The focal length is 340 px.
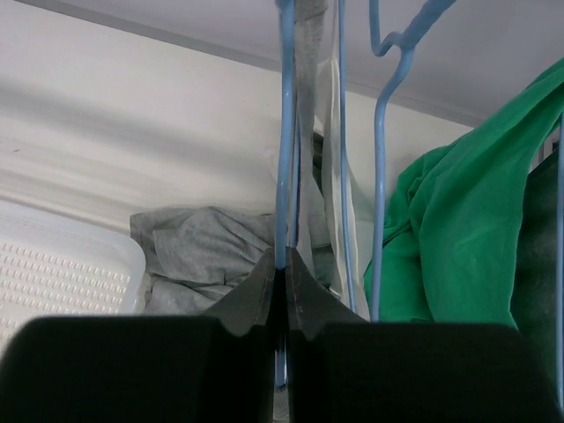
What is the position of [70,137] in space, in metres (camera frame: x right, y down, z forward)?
(-0.335, -0.125, 0.539)

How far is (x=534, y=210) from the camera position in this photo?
0.911ft

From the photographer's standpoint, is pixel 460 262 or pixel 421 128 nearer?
pixel 460 262

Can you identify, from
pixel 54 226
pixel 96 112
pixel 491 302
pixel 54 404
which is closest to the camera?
pixel 54 404

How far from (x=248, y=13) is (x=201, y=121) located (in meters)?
0.183

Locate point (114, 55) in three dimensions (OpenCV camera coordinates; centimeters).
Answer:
(-28.8, -27.5, 58.1)

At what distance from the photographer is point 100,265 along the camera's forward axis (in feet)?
1.599

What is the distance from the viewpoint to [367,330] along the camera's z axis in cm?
3.3

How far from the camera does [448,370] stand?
3.1 centimetres

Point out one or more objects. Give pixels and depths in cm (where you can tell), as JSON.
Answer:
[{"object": "green garment", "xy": [441, 238], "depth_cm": 37.8}, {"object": "blue hanger", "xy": [284, 132]}]

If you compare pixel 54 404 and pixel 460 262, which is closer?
pixel 54 404

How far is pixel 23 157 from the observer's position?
0.524 m

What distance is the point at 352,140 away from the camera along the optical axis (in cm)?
58.0

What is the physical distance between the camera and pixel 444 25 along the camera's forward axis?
474mm

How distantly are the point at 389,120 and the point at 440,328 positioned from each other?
61.3cm

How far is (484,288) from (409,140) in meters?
0.364

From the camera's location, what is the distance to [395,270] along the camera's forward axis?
1.501 ft

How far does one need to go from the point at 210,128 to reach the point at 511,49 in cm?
46.1
